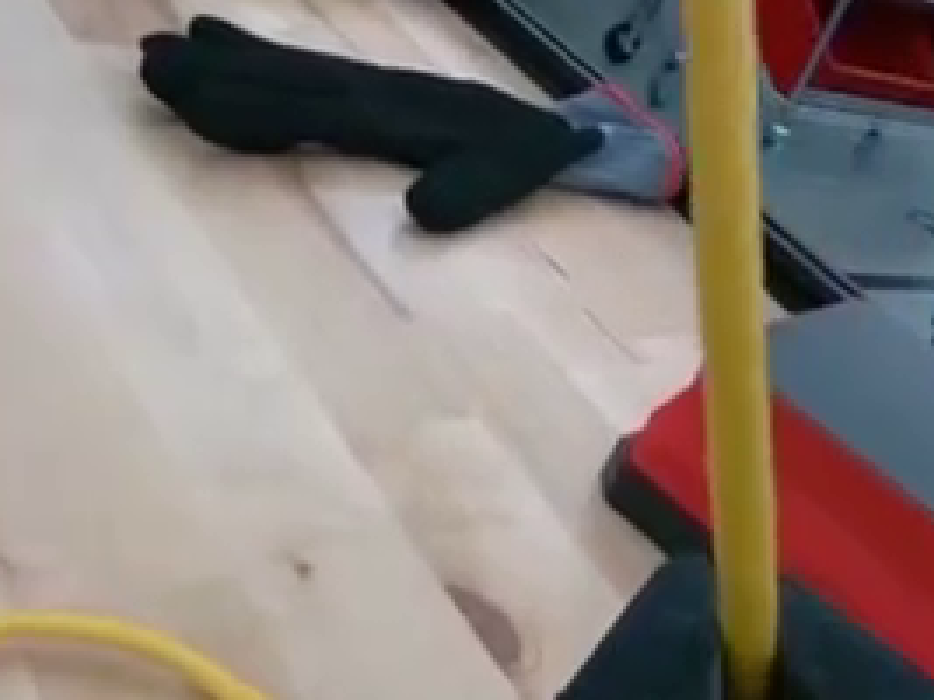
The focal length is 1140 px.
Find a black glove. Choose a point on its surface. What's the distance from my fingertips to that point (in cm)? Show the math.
Where the fingertips would meet: at (737, 612), depth: about 10.9 cm
Black glove: at (267, 96), depth: about 38.8 cm
Forward = object depth - fingertip depth = 38.8 - 10.9 = 27.9 cm
Right of the fingertips: about -13.4 cm
Down from the fingertips: about -12.9 cm
Straight-line distance = sqrt(forward^2 + right^2 + down^2) = sqrt(27.9^2 + (-13.4)^2 + (-12.9)^2) = 33.5 cm
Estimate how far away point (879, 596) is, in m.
0.274
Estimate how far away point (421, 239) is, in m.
0.389
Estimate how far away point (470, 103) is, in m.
0.465
